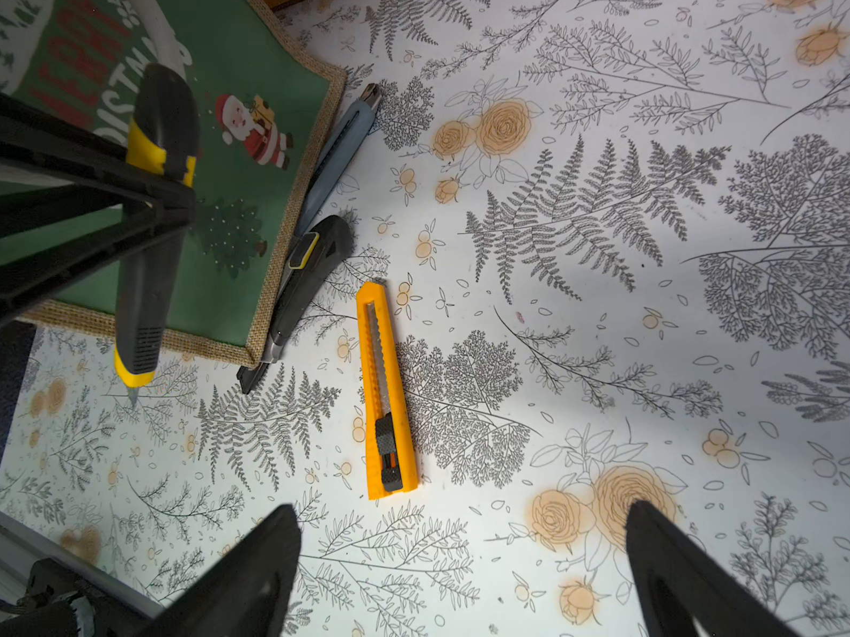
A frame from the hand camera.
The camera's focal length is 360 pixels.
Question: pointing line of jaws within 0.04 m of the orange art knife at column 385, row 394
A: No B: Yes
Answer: A

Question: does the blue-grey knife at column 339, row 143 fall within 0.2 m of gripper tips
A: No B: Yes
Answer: A

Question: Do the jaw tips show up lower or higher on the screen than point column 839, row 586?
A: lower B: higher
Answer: B

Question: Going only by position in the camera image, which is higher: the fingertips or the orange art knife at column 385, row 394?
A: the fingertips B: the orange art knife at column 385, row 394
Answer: B

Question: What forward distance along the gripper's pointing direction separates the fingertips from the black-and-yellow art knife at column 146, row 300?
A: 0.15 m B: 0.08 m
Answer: B

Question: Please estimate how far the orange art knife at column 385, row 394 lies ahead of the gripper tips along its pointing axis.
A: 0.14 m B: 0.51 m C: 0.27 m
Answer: A

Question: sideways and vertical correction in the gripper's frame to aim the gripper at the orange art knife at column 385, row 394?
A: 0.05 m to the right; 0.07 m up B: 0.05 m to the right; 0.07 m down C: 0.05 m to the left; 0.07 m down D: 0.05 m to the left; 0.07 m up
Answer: C

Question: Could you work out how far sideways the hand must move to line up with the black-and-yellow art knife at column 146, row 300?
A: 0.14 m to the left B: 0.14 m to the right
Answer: A

